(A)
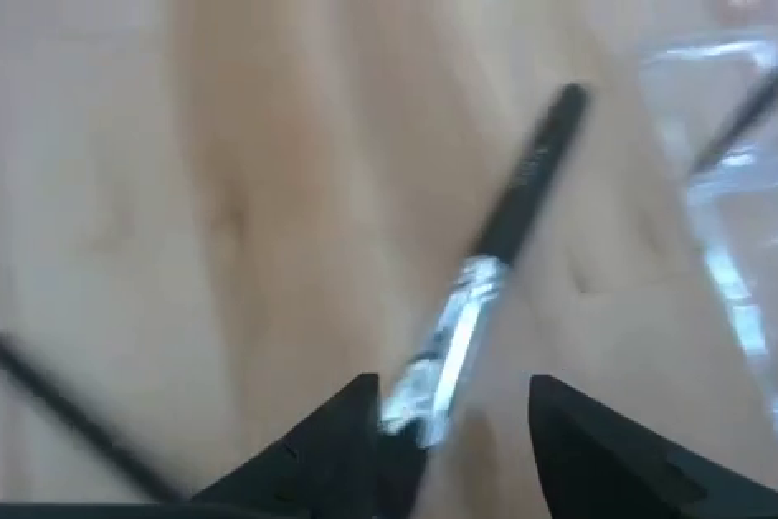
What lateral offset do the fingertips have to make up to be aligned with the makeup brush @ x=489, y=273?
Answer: 1.1 cm right
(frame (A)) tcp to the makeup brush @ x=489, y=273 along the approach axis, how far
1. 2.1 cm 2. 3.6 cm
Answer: 2.
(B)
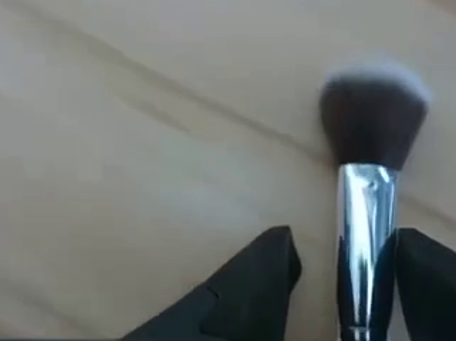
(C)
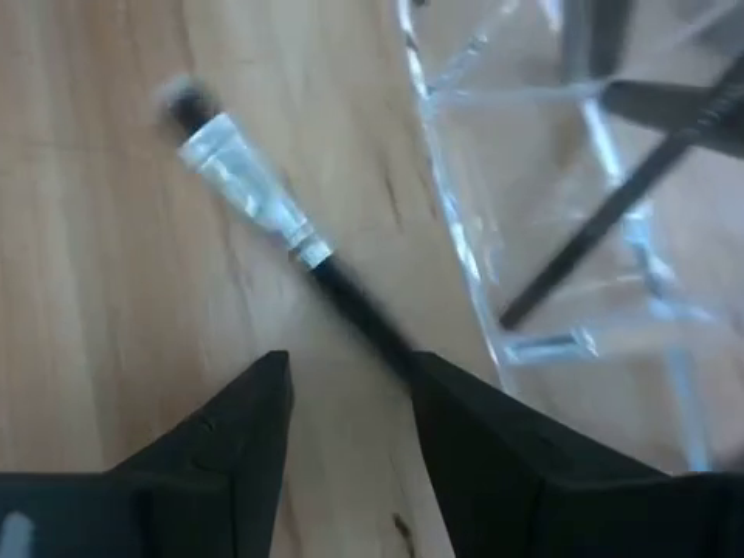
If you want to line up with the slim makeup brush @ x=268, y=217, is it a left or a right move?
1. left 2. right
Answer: 1.
